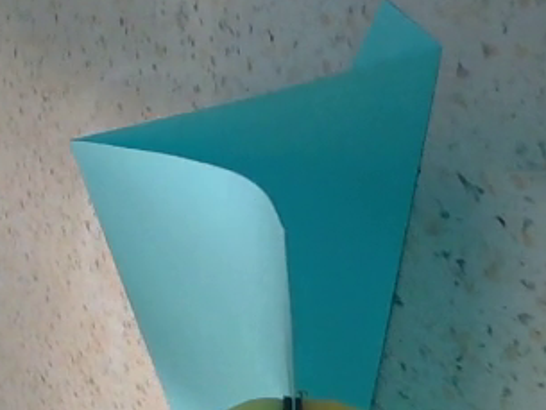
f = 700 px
What's the camera's distance to point (65, 151) (inches)? Roughly is fine. Answer in JSON.
=> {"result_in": 12}
Which is the closer of the two, point (83, 289) or point (371, 92)? Answer in JSON.
=> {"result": "point (371, 92)"}
What's the camera's distance to point (509, 190) (inches)? Roughly is fine. Answer in JSON.
=> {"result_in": 5}
Which would the camera see as farther away: point (6, 90) or point (312, 9)? Answer in JSON.
=> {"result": "point (6, 90)"}
distance from camera to point (119, 400) (inches)? Roughly is fine. Answer in JSON.
=> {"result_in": 12}
What's the distance between point (6, 90) and point (371, 92) (inches)? Roughly is fine. Answer in JSON.
=> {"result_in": 10}
